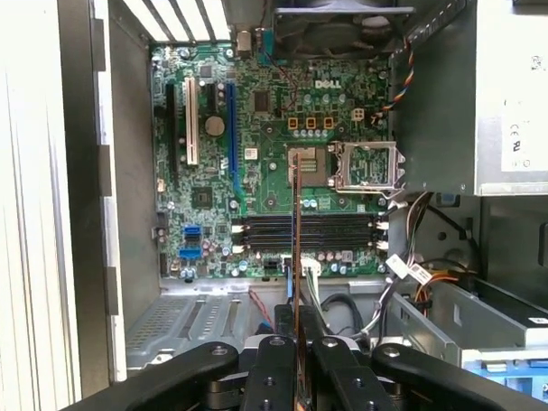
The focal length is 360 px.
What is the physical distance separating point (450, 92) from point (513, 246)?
17.3 centimetres

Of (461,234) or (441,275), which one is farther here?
(461,234)

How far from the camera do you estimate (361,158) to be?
37.5cm

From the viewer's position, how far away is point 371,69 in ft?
1.185

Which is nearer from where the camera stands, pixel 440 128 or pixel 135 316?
pixel 440 128

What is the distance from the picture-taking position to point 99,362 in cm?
22.9

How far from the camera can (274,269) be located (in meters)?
0.375

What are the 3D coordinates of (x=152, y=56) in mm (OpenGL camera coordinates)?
(-125, 153, -363)

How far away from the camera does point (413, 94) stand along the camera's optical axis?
13.07 inches

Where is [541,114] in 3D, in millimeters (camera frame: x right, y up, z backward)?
(176, 60, -235)

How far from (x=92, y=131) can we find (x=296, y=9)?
0.149 meters

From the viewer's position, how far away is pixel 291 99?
0.369 m

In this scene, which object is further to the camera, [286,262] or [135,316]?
[286,262]

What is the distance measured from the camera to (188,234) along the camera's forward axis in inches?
14.59

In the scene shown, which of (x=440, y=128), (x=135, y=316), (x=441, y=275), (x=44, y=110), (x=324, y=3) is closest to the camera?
(x=324, y=3)

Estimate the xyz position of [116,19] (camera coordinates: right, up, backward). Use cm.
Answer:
(-12.9, 15.1, -28.7)

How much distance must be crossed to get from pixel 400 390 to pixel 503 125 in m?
0.207

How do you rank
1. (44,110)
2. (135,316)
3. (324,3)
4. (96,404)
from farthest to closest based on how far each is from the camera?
(44,110), (135,316), (324,3), (96,404)

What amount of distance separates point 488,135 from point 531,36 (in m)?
0.068

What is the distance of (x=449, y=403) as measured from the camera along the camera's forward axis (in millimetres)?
90

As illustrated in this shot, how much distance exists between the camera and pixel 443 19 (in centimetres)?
26.8

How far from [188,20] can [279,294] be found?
28.7 cm

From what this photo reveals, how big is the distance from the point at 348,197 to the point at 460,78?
0.161m
